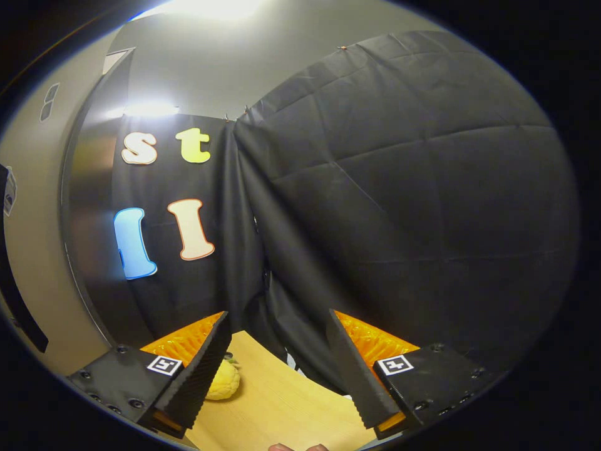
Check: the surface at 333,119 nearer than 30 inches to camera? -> Yep
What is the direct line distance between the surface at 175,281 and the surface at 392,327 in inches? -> ~34.6 inches
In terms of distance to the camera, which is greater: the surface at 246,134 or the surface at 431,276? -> The surface at 246,134
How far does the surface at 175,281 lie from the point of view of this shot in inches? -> ~27.5 inches
